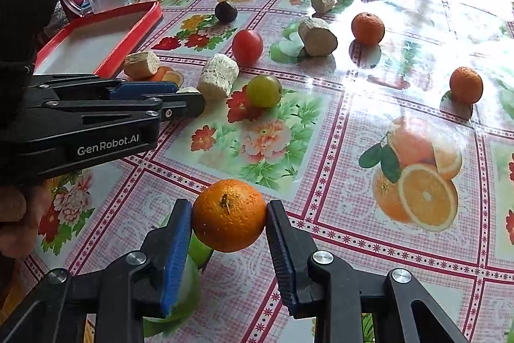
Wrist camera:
the green fruit at (x=264, y=87) compared to the tomato at (x=247, y=45), nearer: the green fruit
the green fruit at (x=264, y=87) width: 0.03 m
distance camera to the orange at (x=228, y=210): 0.11 m
the tomato at (x=247, y=45) width across: 0.03 m
